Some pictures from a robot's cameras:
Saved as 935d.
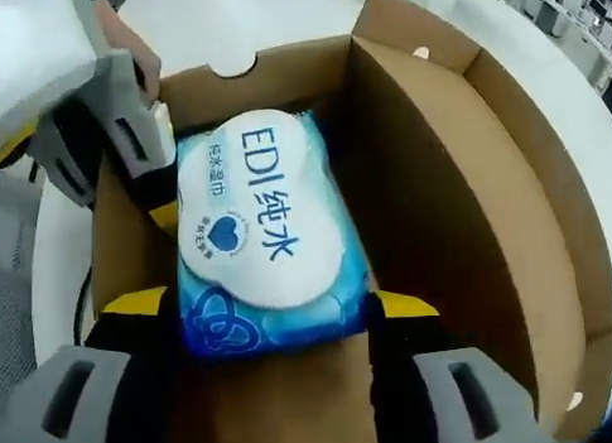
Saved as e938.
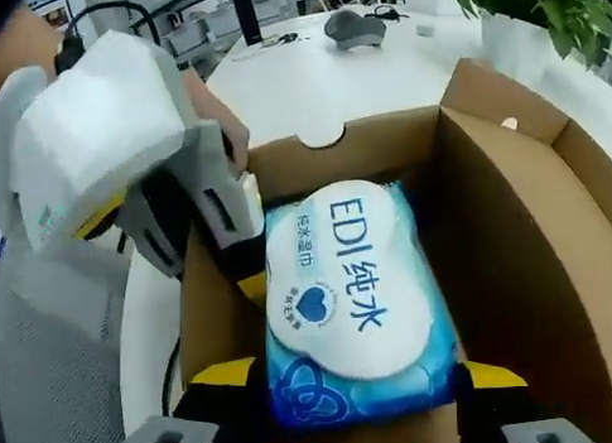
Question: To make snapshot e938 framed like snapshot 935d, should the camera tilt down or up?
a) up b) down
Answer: b) down

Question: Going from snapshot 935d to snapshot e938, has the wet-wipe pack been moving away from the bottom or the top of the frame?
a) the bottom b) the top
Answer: b) the top

